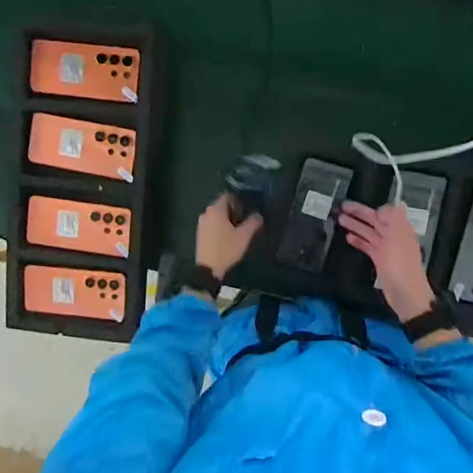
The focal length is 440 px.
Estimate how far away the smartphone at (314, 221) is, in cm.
67.6
